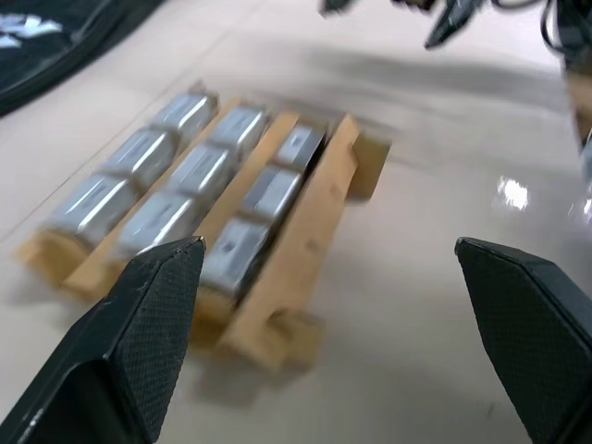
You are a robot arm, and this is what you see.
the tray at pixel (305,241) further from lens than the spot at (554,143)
No
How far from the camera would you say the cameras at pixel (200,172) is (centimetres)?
Approximately 21.0 centimetres
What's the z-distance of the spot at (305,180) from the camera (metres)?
Approximately 0.229 metres
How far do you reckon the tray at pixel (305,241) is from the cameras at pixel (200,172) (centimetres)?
Approximately 7.3 centimetres
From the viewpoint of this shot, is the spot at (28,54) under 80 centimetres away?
Yes
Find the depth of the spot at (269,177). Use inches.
Approximately 8.4 inches
